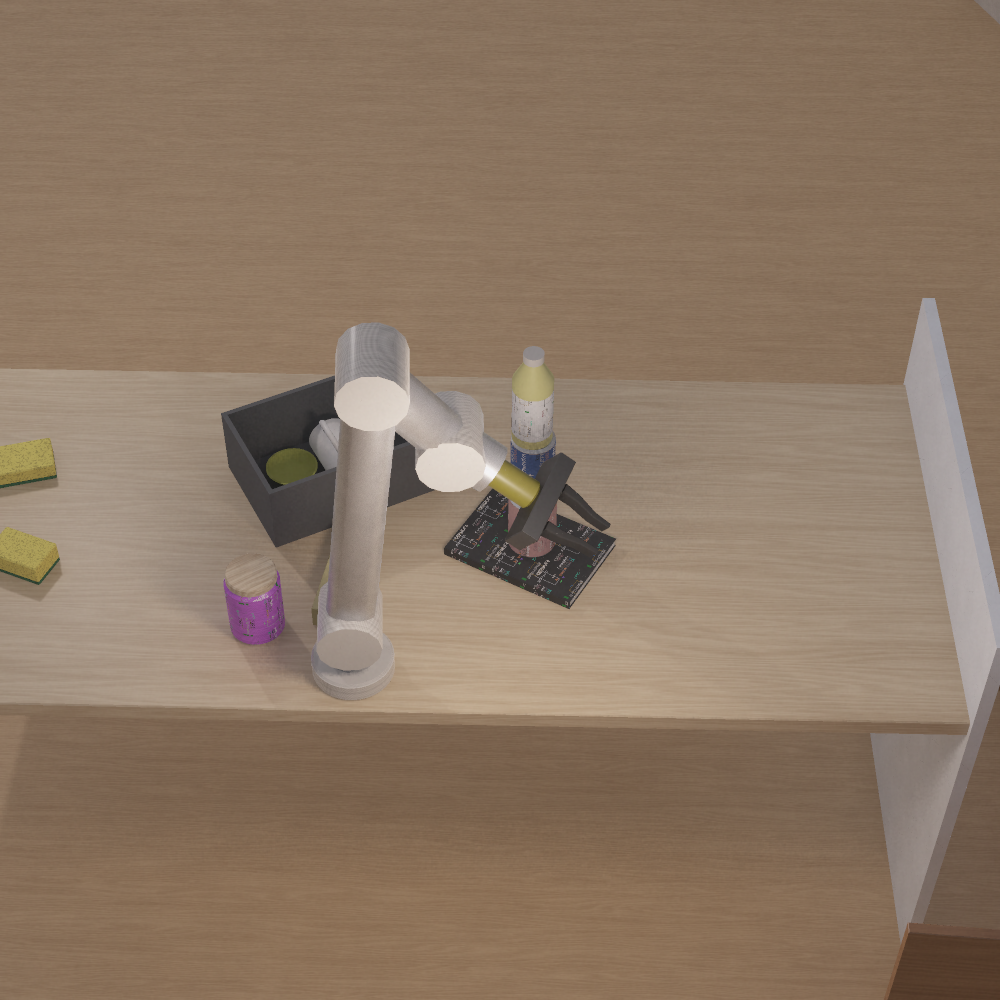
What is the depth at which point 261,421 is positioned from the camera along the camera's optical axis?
9.665 ft

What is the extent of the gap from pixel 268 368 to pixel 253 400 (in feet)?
3.23

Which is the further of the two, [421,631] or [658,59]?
[658,59]

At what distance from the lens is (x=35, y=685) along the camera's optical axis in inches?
105.41

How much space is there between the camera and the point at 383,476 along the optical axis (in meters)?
2.38

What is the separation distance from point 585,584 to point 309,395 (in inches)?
21.58

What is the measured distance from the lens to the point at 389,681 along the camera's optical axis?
8.784 feet

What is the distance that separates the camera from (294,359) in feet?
13.43

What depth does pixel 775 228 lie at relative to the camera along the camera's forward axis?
4427 mm

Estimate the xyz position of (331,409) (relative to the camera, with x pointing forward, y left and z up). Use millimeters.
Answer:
(3003, 275, 148)

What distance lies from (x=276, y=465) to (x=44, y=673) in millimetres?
520

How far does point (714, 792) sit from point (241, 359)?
4.932ft

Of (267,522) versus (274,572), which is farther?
(267,522)

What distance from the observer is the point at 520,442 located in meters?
2.66

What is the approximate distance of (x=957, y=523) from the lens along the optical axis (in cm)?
273.8

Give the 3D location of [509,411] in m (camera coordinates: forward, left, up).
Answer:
(3.083, -0.016, 0.148)

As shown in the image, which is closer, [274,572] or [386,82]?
[274,572]
